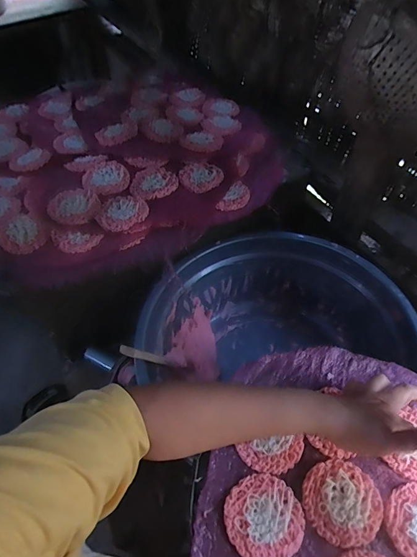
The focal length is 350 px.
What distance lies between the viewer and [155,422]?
1.013 feet

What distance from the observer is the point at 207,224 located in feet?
1.791

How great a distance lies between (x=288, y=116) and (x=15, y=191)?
0.671m

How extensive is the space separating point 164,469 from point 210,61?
118.1 cm

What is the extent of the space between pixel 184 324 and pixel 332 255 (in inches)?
11.51

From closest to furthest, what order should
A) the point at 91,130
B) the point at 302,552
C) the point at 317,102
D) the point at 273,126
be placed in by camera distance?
1. the point at 302,552
2. the point at 91,130
3. the point at 317,102
4. the point at 273,126

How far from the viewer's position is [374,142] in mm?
516

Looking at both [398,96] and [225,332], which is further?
[225,332]

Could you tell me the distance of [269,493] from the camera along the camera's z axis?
362mm

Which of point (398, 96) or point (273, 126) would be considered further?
point (273, 126)

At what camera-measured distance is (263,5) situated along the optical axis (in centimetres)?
80.9

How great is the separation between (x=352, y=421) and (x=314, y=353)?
0.139m

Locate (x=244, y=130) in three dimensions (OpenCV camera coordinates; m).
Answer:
(0.073, -0.297, 0.709)

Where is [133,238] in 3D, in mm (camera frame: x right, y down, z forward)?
(-113, -61, 530)

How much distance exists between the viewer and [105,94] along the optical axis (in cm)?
81.7

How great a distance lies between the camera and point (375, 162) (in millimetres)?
561

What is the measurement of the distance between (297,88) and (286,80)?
0.114ft

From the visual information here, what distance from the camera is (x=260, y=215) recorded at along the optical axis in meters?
0.588

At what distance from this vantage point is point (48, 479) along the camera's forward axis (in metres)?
0.226

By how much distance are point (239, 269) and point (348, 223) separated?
22.6cm

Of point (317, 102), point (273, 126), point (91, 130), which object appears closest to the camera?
point (91, 130)

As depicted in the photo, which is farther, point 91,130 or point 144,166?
point 91,130

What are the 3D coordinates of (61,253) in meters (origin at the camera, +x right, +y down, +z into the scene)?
(-0.215, -0.036, 0.511)
